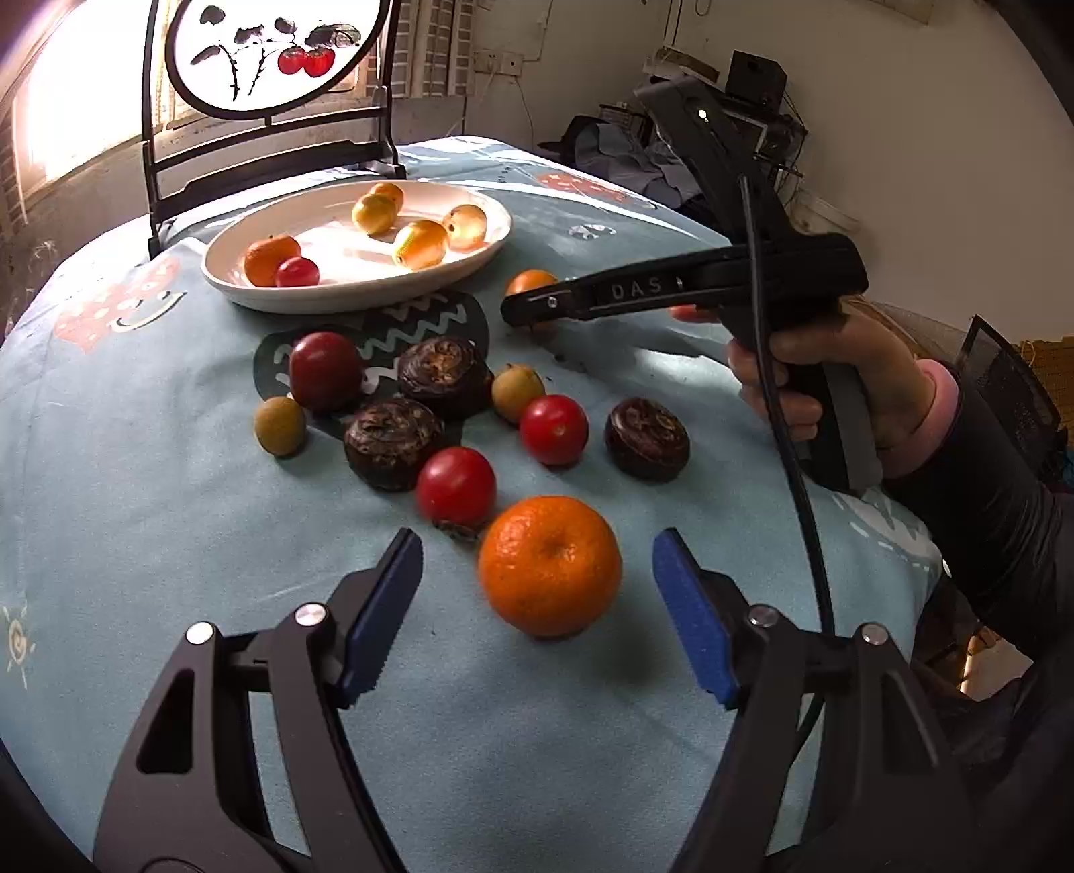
If the arm must stay on the far side of the large orange at (550,565) from the dark red fruit at (326,364), which side of the large orange at (550,565) should it be on, left or right?
=> right
When shrinking the frame from the left edge only, which survives the crop longest, the dark red fruit at (326,364) or the large orange at (550,565)?
=> the large orange
Would it be correct to say the dark red fruit at (326,364) sits farther from the lens than the large orange at (550,565)?
=> yes
Which of the large orange at (550,565) or the dark red fruit at (326,364) could a straight wire from the camera reach using the shorter length?
=> the large orange
